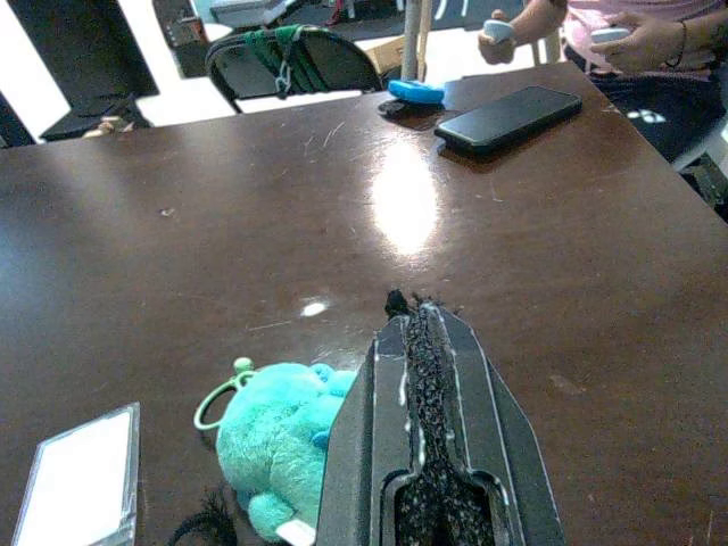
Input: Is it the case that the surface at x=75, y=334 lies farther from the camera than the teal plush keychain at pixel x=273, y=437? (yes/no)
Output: Yes
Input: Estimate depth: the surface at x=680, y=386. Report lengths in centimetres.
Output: About 23.9 cm.
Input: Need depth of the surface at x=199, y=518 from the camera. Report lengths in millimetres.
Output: Depth: 227 mm.
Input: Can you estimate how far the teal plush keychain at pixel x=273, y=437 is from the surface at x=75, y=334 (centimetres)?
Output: Close to 23.5 cm.
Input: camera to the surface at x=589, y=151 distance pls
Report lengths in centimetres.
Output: That's 43.4 cm.
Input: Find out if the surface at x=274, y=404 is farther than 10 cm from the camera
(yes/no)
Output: Yes
